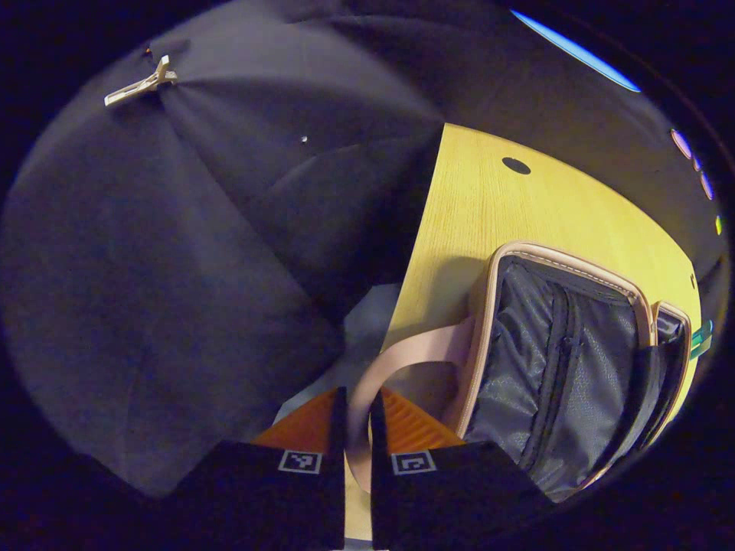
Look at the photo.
Camera-to-spot at (524, 246) range? Answer: I'd estimate 16.1 cm.
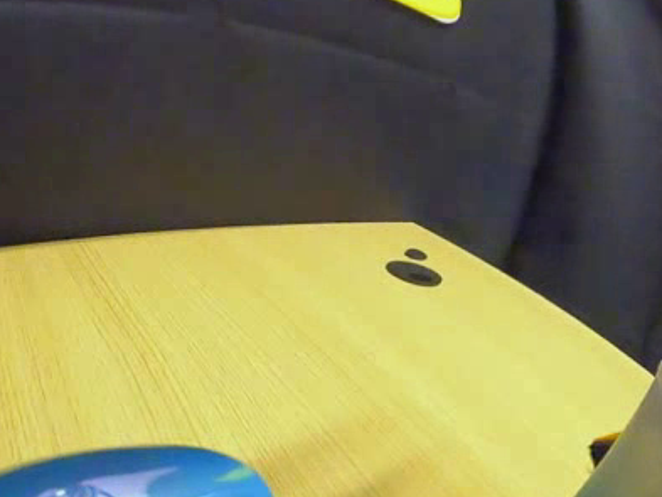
Camera-to-spot at (85, 386) range? Answer: I'd estimate 25.6 cm.
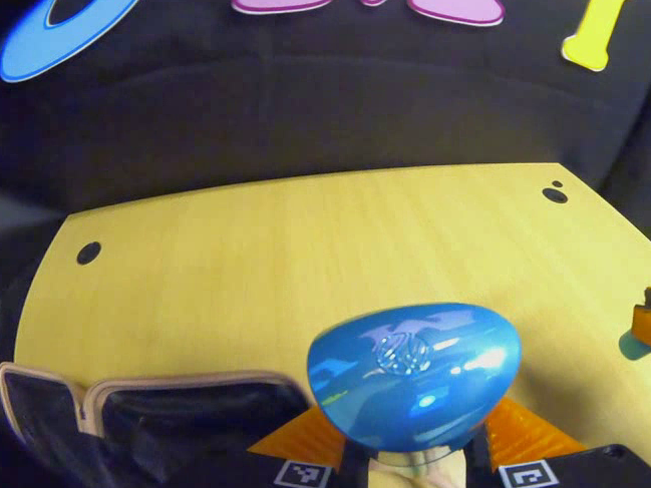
Camera-to-spot at (461, 366) range? Answer: I'd estimate 7.0 cm.
